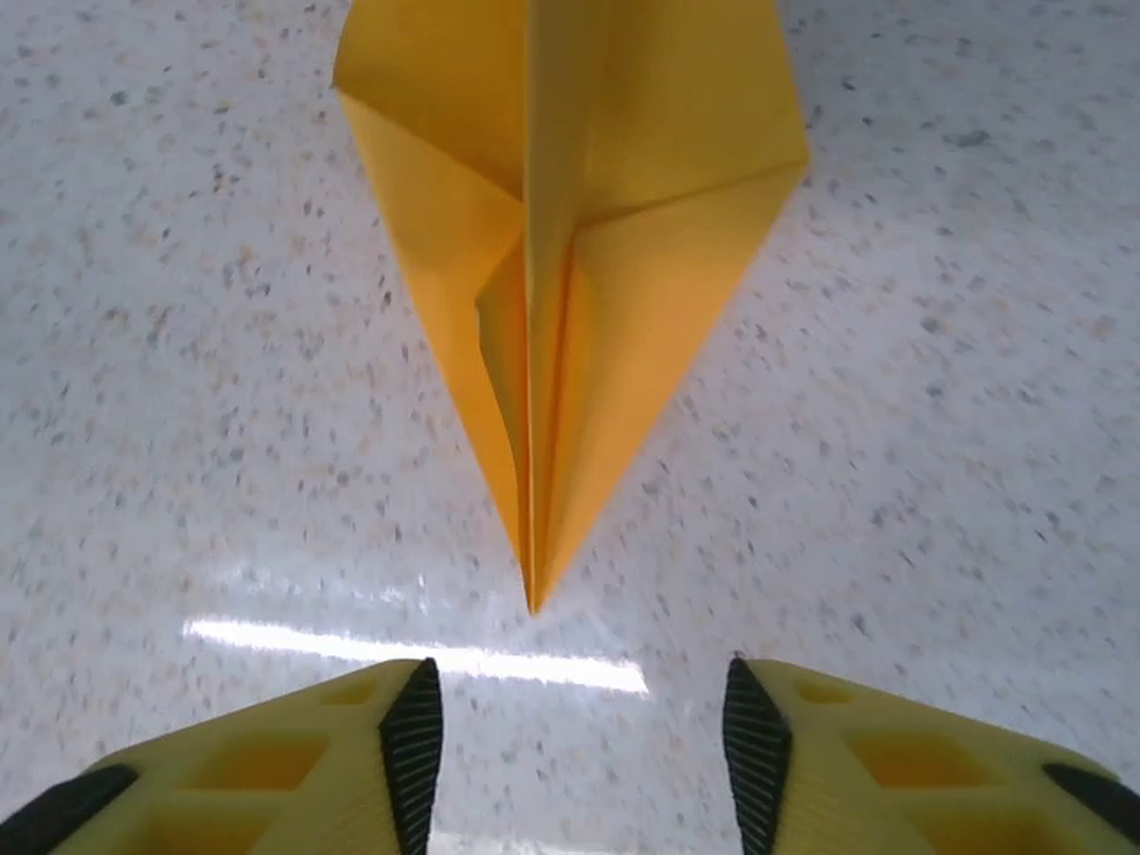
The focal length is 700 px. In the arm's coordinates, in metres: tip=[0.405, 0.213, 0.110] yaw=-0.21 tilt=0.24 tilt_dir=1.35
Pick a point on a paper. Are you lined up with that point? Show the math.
Paper: at (583, 164)
Going straight down, the gripper lands at: (580, 491)
Offset right in the picture ≈ 0.002 m
Offset up in the picture ≈ 0.079 m
Picture right, in the arm's axes = (cos(yaw), sin(yaw)) = (cos(-0.21), sin(-0.21)) = (0.978, -0.208)
Picture up, in the arm's axes = (-sin(yaw), cos(yaw)) = (0.208, 0.978)
Move = offset right × picture right + offset up × picture up = 0.002 × (0.978, -0.208) + 0.079 × (0.208, 0.978) = (0.018, 0.077) m
New position = tip + move = (0.405, 0.213) + (0.018, 0.077) = (0.423, 0.290) m
Length of the move = √(0.018² + 0.077²) = 0.079 m
Lined up (within 0.02 m)? 0.079 ≥ 0.02, so no
